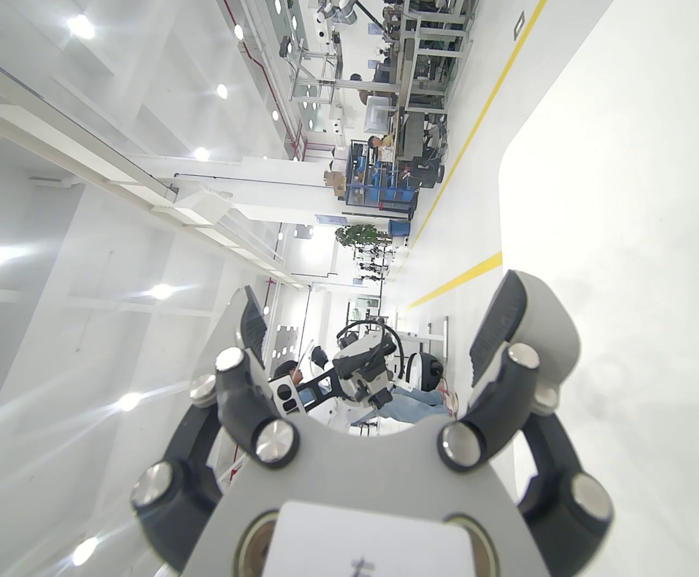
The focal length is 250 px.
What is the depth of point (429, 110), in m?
3.574
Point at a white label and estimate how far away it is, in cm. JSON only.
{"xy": [317, 540], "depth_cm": 4.2}
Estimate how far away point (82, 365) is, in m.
3.237
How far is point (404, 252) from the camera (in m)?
5.874
